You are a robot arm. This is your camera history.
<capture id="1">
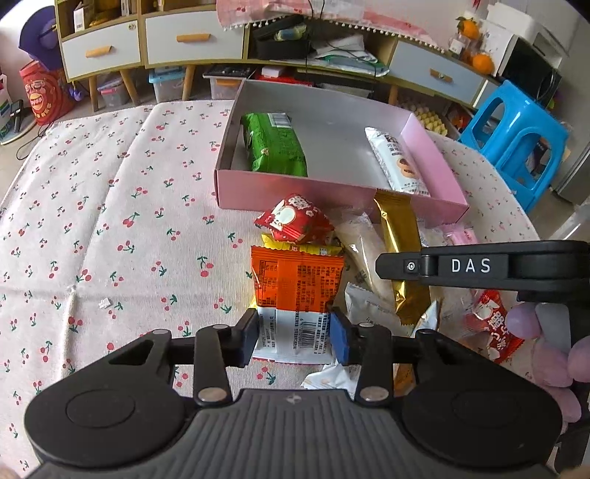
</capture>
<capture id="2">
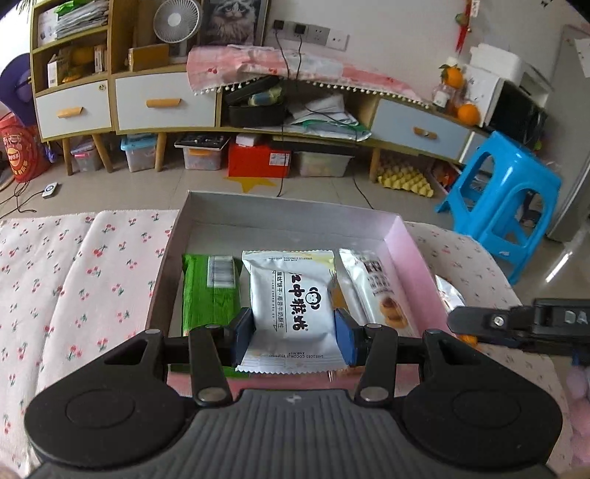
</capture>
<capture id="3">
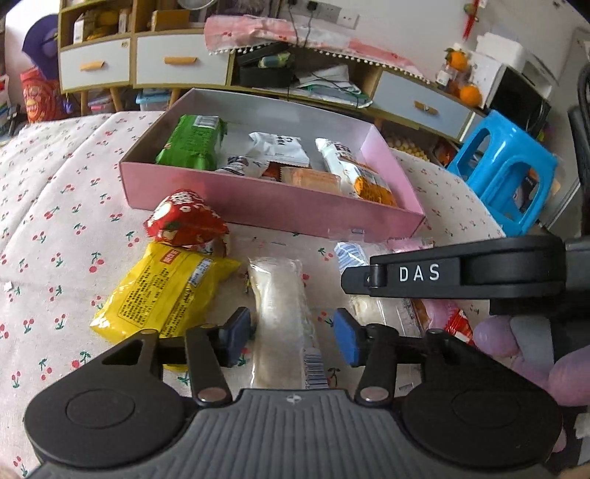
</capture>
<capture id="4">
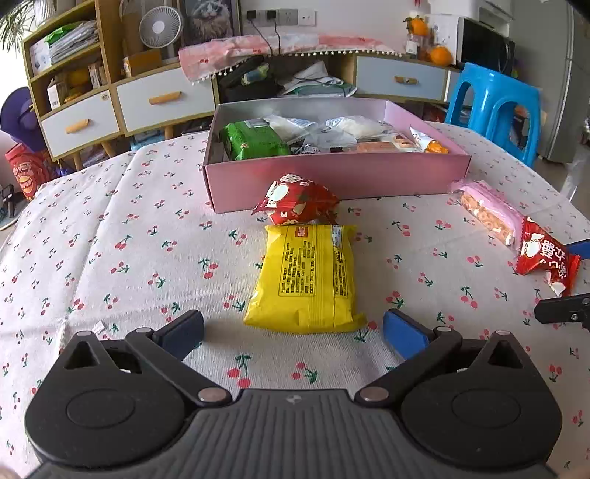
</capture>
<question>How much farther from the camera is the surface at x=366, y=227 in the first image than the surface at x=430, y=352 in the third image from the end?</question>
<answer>5.7 inches</answer>
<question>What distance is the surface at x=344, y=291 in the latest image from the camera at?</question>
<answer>5.4 inches</answer>
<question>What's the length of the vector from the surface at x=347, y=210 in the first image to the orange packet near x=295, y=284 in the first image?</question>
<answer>4.9 inches</answer>
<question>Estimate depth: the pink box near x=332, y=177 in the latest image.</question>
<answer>8.4 inches</answer>
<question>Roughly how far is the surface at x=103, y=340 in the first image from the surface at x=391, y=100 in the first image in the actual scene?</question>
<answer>48.5 inches</answer>
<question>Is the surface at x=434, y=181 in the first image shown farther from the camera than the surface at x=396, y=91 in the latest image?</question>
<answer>no</answer>
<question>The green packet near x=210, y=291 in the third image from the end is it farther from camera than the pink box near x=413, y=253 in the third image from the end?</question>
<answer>no</answer>
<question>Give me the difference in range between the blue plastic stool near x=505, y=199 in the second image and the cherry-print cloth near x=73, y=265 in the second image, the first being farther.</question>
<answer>17.6 inches</answer>
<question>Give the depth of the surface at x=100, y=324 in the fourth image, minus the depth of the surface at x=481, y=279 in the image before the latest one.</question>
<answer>2.7 inches</answer>
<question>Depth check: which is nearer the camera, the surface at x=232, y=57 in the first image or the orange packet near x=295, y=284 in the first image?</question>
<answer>the orange packet near x=295, y=284 in the first image</answer>
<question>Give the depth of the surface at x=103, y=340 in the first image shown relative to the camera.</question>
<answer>6.2 inches</answer>
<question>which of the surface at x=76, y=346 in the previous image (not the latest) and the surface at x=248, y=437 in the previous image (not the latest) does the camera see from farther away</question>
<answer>the surface at x=76, y=346 in the previous image (not the latest)</answer>
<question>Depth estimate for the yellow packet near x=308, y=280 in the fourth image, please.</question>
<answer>5.6 inches</answer>
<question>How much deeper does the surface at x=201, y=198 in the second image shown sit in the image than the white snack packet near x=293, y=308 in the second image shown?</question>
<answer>4.9 inches</answer>
